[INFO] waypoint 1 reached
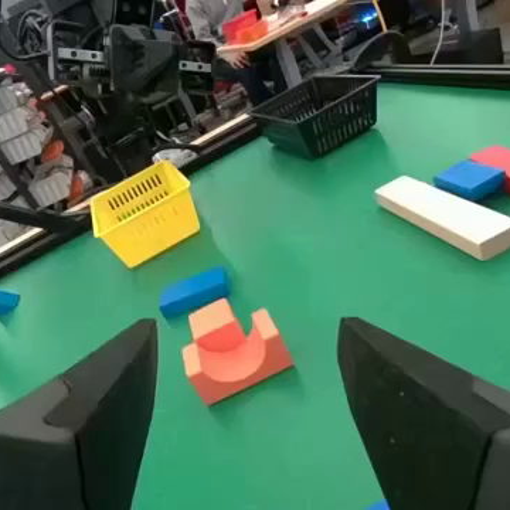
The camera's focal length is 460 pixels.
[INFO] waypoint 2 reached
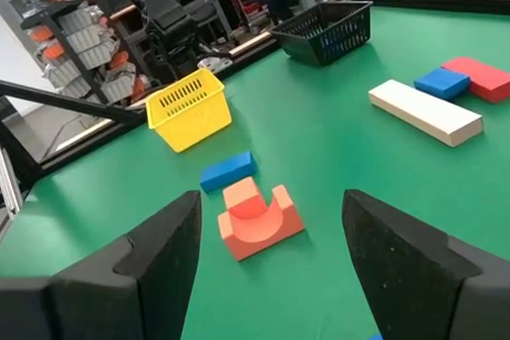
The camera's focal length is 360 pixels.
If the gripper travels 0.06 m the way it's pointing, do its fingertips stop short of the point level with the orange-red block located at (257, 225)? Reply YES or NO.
YES

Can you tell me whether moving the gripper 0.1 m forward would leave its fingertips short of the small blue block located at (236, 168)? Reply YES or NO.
YES

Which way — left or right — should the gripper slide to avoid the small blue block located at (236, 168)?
right

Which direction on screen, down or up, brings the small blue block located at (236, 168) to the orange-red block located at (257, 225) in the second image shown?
down

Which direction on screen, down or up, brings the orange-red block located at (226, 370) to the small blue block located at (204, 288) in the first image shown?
up

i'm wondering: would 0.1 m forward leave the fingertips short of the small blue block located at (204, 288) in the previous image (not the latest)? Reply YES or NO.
YES

